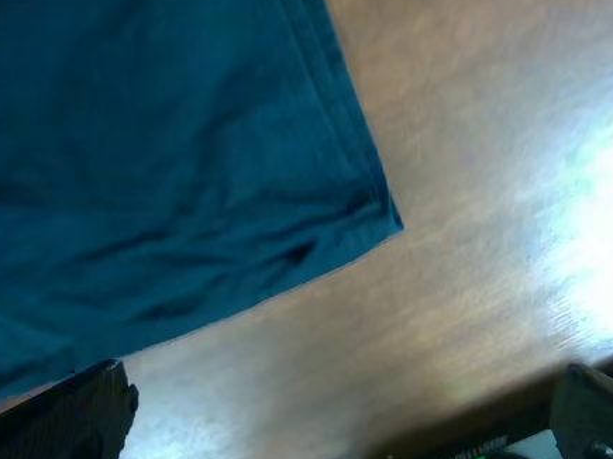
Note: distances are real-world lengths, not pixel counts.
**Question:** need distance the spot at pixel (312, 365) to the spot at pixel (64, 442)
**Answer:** Around 24.7 cm.

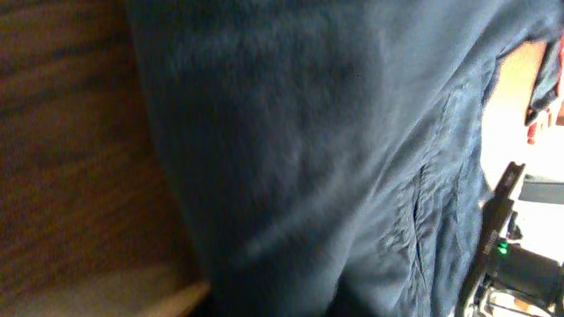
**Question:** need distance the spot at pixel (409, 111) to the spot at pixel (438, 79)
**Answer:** Around 2.9 cm.

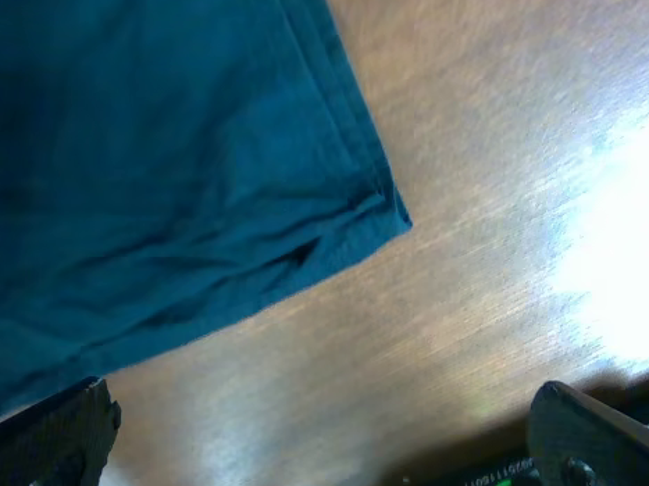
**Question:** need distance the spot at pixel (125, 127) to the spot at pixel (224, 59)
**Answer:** Around 7.1 cm.

